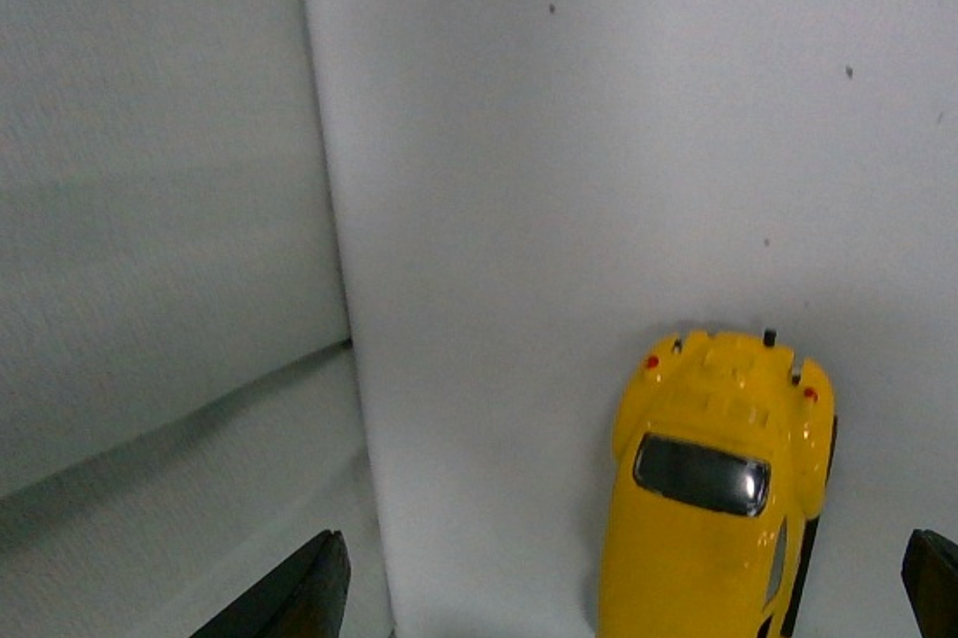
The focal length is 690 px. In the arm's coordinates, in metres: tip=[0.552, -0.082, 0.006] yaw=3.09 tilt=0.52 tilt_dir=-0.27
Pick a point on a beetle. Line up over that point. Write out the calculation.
Beetle: pixel (709, 545)
Where the gripper would land: (699, 429)
Gap right in the picture ~ 0.007 m
Gap up in the picture ~ -0.019 m
Picture right, in the arm's axes = (cos(yaw), sin(yaw)) = (cos(3.09), sin(3.09)) = (-0.999, 0.052)
Picture up, in the arm's axes = (-sin(yaw), cos(yaw)) = (-0.052, -0.999)
Move = gap right * picture right + gap up * picture up = 0.007 * (-0.999, 0.052) + (-0.019) * (-0.052, -0.999) = (-0.006, 0.019) m
Target = tip + move = (0.552, -0.082) + (-0.006, 0.019) = (0.546, -0.063) m
Distance to move = sqrt((-0.006)**2 + 0.019**2) = 0.01992 m
Lined up to begin with (within 0.02 m)? 0.01992 < 0.02, so yes
